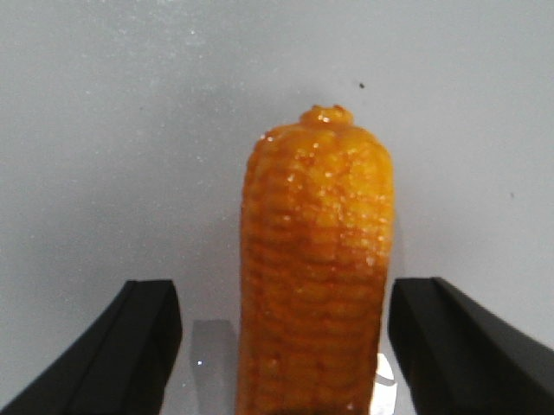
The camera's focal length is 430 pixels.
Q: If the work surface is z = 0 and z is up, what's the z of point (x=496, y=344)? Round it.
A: Approximately 7 centimetres.
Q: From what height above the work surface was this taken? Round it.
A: Approximately 15 centimetres.
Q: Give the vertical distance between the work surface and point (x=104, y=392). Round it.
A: Approximately 8 centimetres.
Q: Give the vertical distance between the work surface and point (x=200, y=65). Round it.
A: Approximately 0 centimetres.
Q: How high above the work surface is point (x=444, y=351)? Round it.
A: Approximately 7 centimetres.
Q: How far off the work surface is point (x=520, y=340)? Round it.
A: Approximately 7 centimetres.
